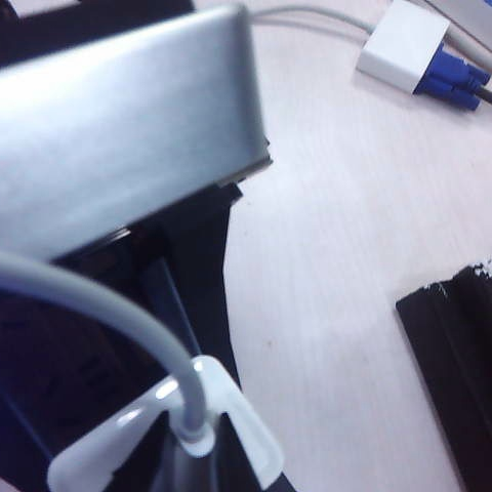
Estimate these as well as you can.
Depth aside, aligning with the blue plug located at (447, 79) needs a move of 0.12 meters to the right and 0.03 meters up.
The separation between the fingertips and the charger located at (107, 450) measures 0.02 meters.
The forward offset of the blue plug located at (447, 79) from the gripper's fingertips along the gripper's pointing direction is 0.20 meters.
